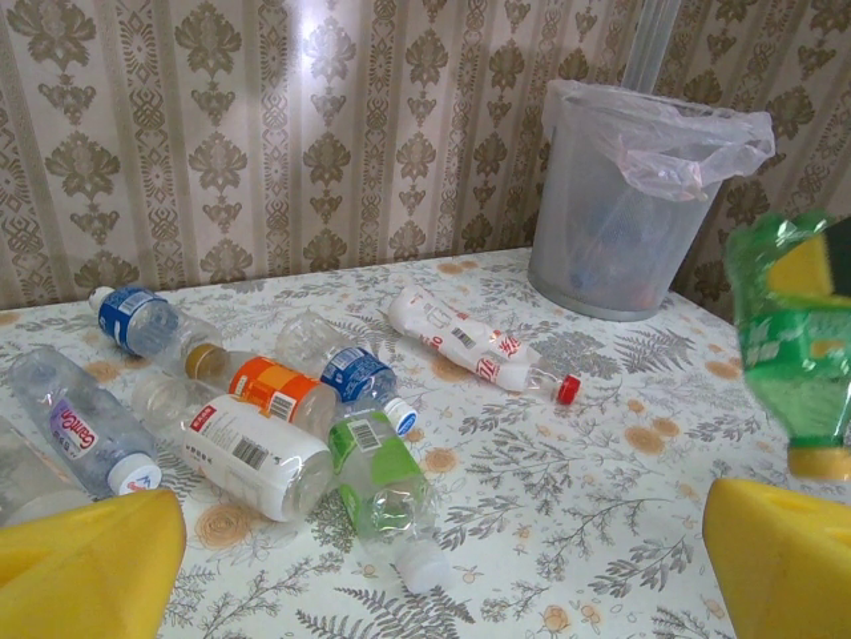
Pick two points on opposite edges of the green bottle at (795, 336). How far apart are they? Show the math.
Actual span ≈ 16.0 cm
Opposite edges: (775, 215), (819, 478)
Span in pixels = √((819 − 775)² + (478 − 215)²) = 267 px
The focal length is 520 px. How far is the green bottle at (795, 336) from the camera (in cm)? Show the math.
Depth = focal length × actual span ÷ span in pixels = 520 × 16.0 ÷ 267 = 31.2 cm
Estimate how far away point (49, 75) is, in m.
0.509
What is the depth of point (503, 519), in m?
0.429
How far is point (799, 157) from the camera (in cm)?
73.4
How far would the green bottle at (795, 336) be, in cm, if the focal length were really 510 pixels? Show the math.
Depth = focal length × actual span ÷ span in pixels = 510 × 16.0 ÷ 267 = 30.6 cm
